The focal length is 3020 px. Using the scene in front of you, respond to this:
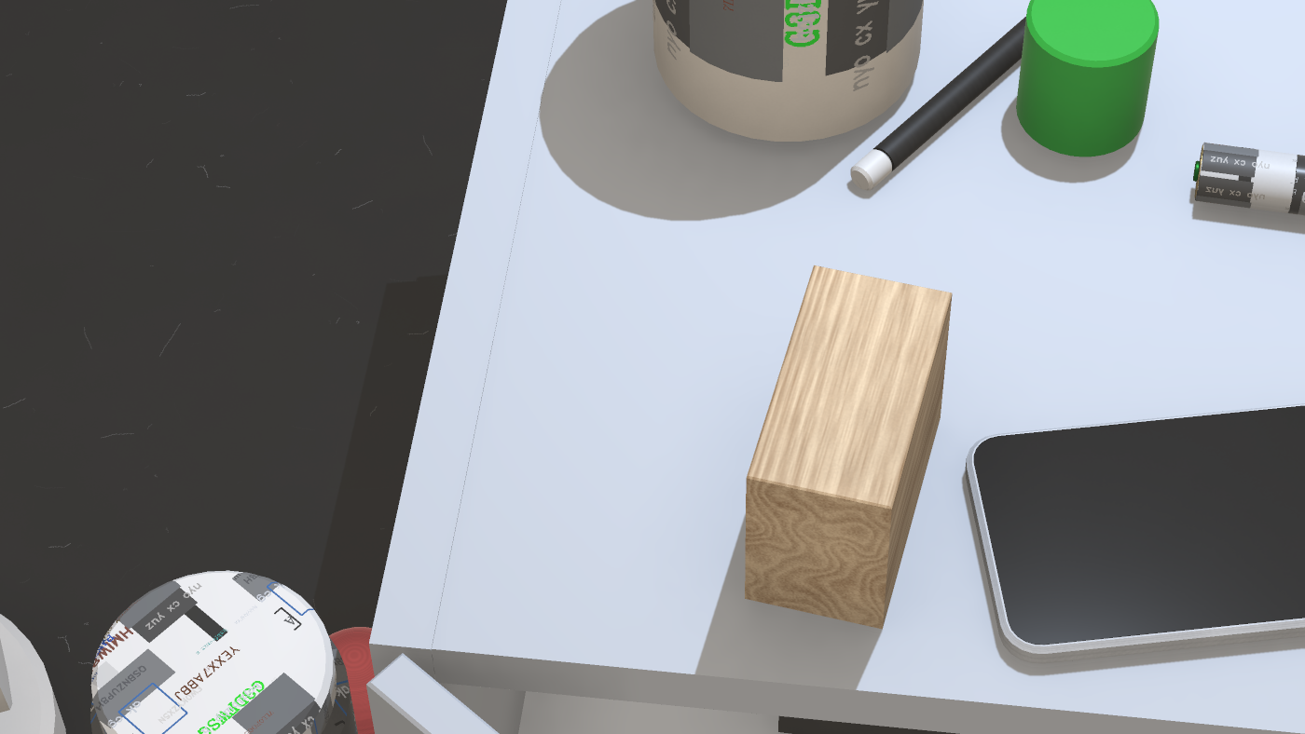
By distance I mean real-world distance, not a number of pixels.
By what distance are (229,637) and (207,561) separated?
0.200 m

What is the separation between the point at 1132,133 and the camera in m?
0.948

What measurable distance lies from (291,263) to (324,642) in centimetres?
31.5

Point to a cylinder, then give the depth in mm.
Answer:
(1086, 73), 918 mm

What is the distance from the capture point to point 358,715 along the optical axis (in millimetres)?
1041

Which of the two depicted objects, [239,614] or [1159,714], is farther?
[239,614]

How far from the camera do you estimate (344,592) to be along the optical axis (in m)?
1.111

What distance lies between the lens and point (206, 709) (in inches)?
35.79

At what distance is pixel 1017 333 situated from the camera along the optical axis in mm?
907

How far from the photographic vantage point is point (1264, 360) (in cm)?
89.9

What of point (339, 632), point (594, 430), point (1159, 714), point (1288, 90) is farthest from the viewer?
point (339, 632)

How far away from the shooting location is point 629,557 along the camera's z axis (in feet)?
2.820

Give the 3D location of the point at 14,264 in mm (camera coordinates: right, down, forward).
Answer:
(-256, -41, 1211)

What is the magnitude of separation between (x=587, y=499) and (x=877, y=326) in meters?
0.103

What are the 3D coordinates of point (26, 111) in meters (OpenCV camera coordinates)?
(-0.262, -0.107, 1.262)

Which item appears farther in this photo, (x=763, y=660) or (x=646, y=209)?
(x=646, y=209)

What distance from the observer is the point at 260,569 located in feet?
3.668

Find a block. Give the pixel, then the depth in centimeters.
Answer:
[845,446], 80.9 centimeters

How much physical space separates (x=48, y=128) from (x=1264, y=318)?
22.18 inches
